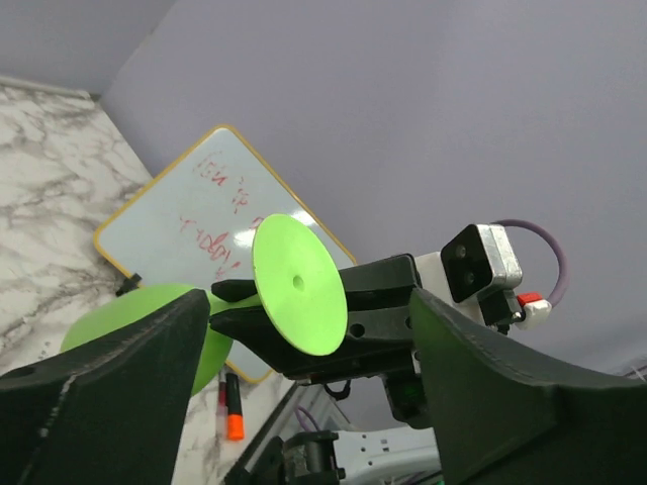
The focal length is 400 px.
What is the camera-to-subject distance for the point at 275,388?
734mm

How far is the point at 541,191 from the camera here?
2.142 ft

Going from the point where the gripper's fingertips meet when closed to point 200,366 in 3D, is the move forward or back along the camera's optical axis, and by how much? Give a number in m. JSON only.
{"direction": "forward", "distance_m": 0.069}

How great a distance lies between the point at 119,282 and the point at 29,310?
13.7cm

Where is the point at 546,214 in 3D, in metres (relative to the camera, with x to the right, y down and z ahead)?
(0.368, -0.055, 0.659)

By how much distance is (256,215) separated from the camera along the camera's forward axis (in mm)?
660

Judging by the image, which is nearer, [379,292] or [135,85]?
[379,292]

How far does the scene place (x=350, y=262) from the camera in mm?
721

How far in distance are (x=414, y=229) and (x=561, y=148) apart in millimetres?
268

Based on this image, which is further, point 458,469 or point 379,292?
point 379,292

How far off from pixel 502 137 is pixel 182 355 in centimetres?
66.2

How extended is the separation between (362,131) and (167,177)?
34.4cm

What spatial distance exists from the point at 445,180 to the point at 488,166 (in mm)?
74

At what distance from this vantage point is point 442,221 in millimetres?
712

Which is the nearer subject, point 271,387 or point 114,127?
point 271,387

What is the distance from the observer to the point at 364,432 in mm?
523

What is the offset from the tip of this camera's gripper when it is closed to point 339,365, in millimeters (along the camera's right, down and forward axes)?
(15, 56, 102)

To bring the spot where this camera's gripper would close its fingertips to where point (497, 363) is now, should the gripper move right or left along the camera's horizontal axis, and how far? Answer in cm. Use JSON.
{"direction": "right", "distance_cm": 4.1}

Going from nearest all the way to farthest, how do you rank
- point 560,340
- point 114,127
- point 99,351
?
1. point 99,351
2. point 560,340
3. point 114,127

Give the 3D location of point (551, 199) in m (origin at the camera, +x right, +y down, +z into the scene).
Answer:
(0.372, -0.079, 0.652)

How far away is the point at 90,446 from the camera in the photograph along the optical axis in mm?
74

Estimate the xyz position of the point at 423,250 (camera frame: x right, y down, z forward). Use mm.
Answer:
(178, 5, 733)

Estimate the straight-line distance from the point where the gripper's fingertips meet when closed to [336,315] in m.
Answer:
0.070

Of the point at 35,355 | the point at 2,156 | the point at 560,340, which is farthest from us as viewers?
the point at 560,340

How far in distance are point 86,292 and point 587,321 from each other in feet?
2.627

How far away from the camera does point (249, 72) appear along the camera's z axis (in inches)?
29.80

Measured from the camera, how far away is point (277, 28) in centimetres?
72.2
